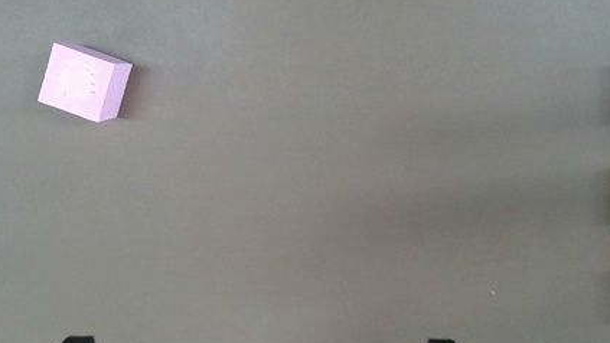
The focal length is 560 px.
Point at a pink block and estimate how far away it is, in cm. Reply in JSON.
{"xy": [84, 82], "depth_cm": 53.9}
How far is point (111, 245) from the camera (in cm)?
62.8
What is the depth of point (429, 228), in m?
0.618
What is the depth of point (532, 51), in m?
0.586
